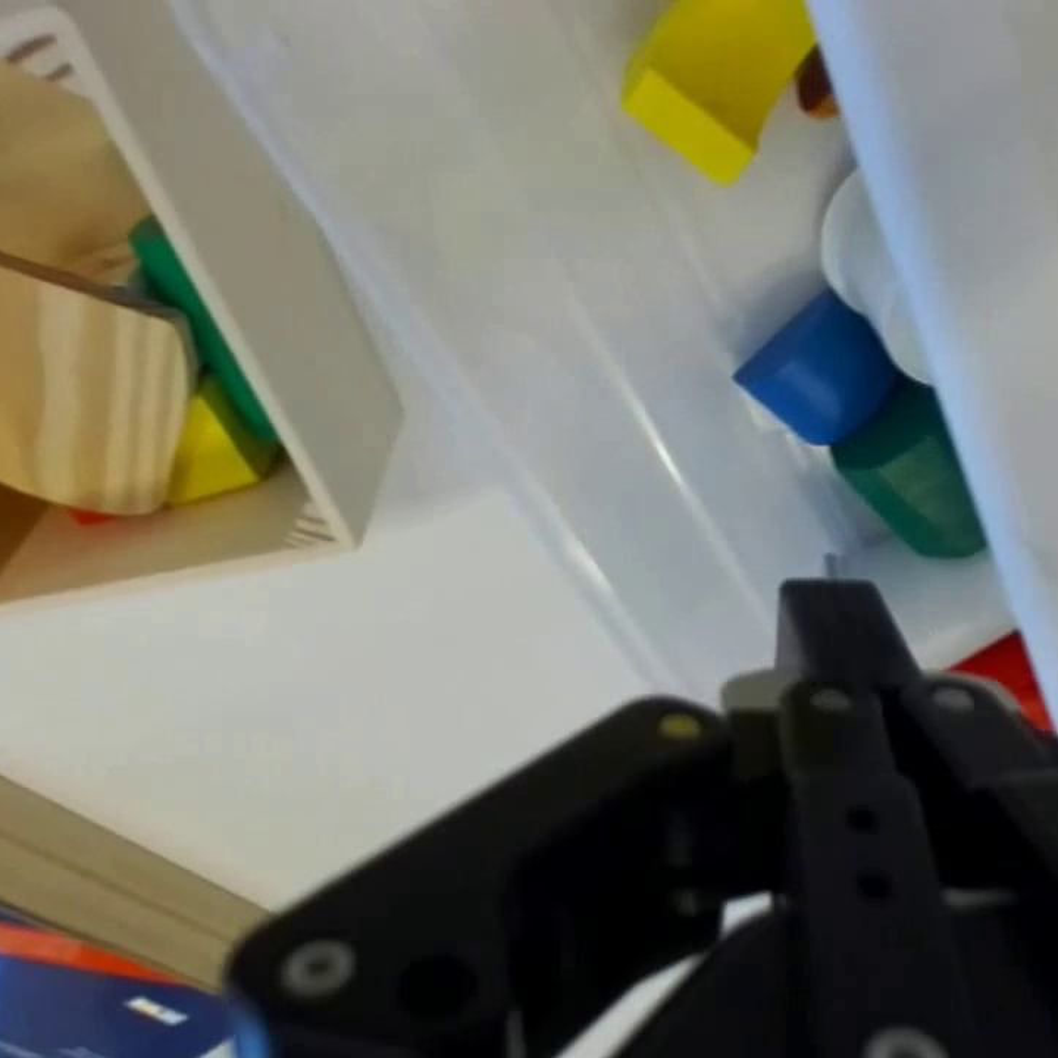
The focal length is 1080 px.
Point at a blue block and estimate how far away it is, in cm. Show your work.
Pixel: (820, 376)
Edge pixels: (778, 418), (870, 327)
Size in the image = √((870 − 778)² + (418 − 327)²) = 129 px
Real size ≈ 3.3 cm
Distance from the camera = focal length × real size ÷ size in the image = 1080 × 3.3 ÷ 129 = 27.6 cm
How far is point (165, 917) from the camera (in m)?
0.44
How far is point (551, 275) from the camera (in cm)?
28.5
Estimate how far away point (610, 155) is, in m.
0.27
